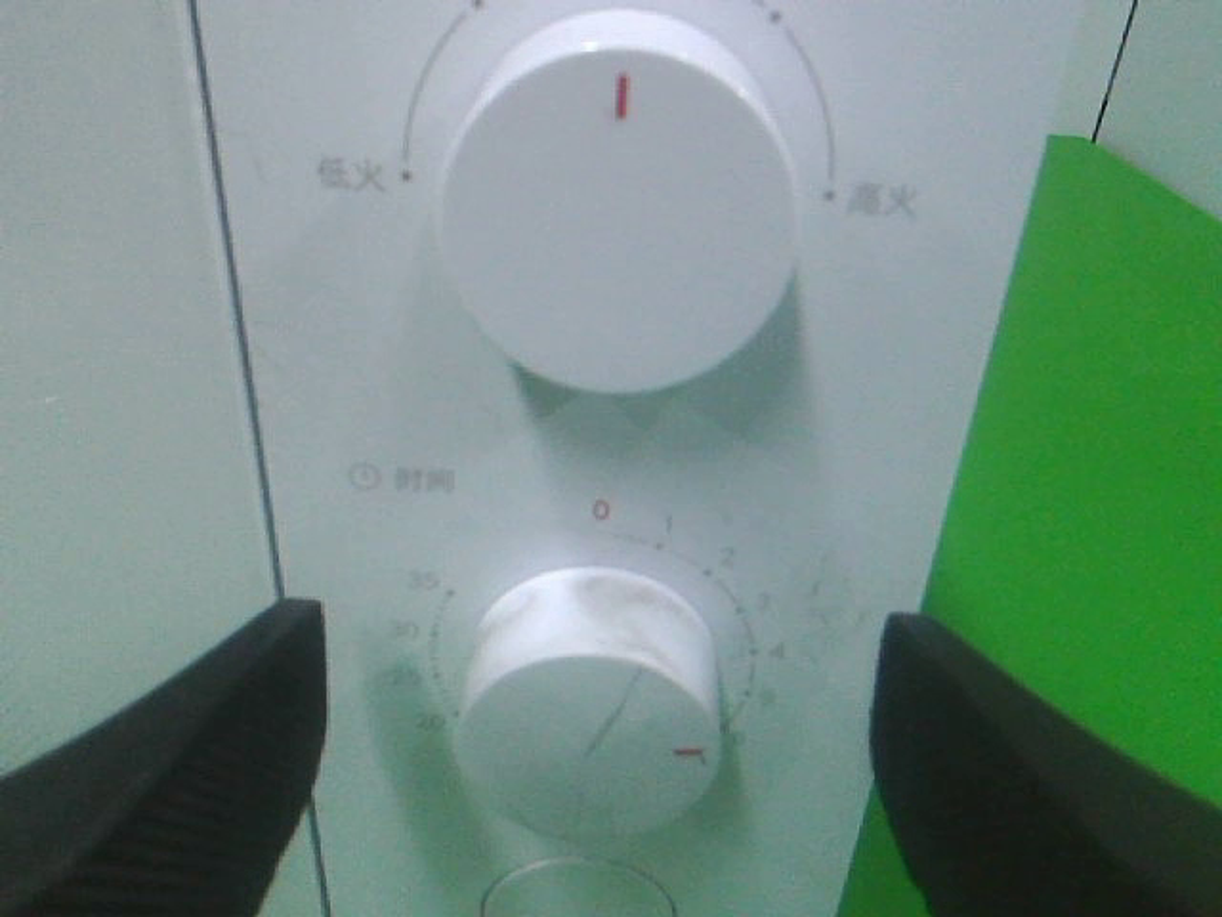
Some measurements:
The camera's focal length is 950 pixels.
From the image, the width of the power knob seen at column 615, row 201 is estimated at 3.4 cm.
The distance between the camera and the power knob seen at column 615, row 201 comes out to 9.2 cm.
